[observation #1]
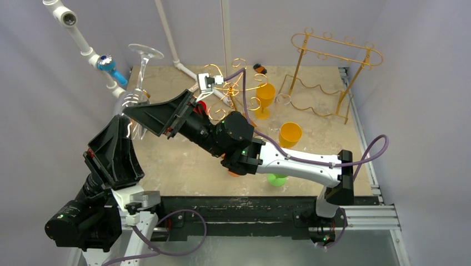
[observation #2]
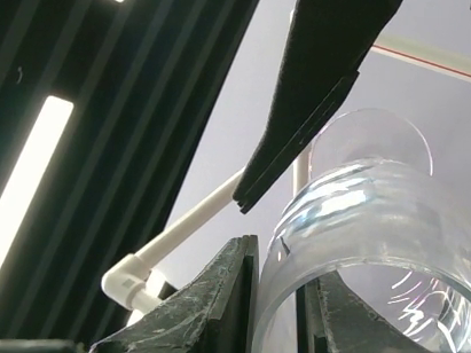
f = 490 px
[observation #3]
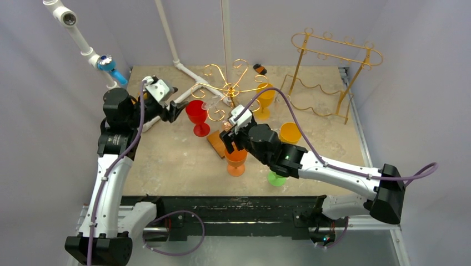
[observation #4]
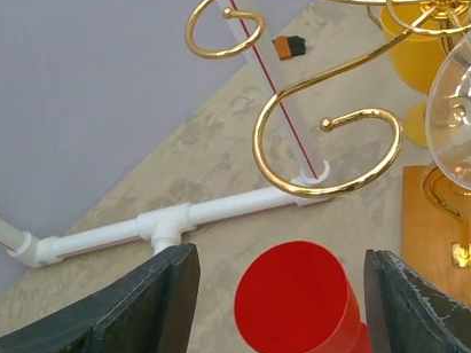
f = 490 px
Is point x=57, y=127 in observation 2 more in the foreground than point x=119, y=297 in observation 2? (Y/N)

N

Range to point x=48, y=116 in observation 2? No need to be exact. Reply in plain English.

Point x=48, y=116 in observation 2 sits about 2.5 m away.

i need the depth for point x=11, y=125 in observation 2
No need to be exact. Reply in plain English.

It's roughly 2.4 m from the lens.

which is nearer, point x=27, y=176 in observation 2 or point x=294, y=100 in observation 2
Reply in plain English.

Point x=294, y=100 in observation 2 is closer to the camera.

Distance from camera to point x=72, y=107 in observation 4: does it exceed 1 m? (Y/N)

N

